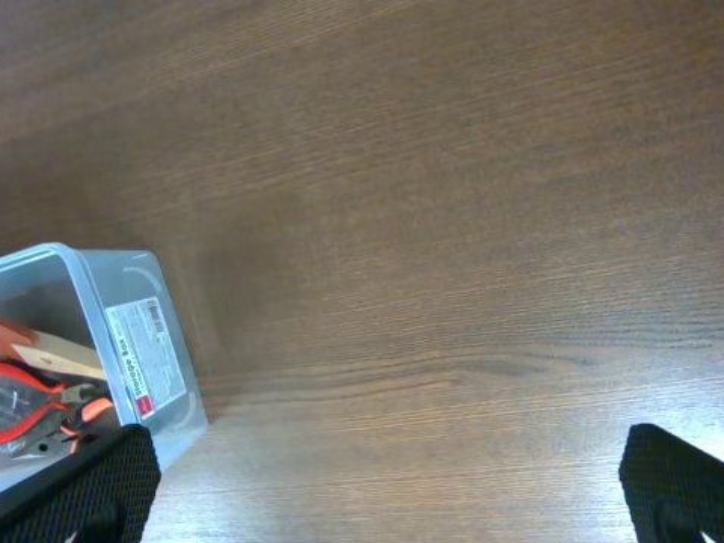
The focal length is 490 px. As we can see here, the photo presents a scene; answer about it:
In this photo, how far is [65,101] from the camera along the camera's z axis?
16.85 inches

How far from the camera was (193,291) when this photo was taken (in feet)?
1.363

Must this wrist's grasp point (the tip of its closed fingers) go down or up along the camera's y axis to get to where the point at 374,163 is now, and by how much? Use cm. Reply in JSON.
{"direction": "up", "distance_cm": 11.5}

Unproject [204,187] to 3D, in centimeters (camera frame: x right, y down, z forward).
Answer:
(-12.8, -6.8, 40.3)

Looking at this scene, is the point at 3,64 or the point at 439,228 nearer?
the point at 439,228

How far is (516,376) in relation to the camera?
1.162 feet

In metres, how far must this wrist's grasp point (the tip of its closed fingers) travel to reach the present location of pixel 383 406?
0.297

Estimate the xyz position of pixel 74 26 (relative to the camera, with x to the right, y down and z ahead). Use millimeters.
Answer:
(-241, -206, 418)

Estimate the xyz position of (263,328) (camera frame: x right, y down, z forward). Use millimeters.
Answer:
(-80, 46, 403)

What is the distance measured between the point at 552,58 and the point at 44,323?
477mm

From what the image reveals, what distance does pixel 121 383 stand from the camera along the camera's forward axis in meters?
0.330

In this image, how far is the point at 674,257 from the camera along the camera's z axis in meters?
0.319

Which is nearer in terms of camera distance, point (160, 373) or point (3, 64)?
point (160, 373)

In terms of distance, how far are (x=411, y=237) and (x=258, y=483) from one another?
0.247 meters

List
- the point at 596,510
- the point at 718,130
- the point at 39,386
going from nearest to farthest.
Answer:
the point at 718,130
the point at 596,510
the point at 39,386

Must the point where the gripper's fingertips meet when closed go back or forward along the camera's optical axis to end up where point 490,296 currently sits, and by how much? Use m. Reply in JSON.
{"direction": "forward", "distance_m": 0.258}

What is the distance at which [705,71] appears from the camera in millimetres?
302

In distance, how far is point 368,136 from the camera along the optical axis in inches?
14.31

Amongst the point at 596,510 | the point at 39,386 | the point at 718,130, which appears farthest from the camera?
the point at 39,386

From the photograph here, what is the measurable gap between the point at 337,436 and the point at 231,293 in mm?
145

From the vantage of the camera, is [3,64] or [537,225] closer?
[537,225]

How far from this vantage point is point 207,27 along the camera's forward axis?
1.271ft

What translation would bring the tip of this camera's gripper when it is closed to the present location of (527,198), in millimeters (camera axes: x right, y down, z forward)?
(112, -86, 244)

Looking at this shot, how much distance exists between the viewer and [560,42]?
32.3 centimetres

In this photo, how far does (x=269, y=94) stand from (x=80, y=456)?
0.345 m

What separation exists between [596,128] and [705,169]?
74 millimetres

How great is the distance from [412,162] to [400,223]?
46 mm
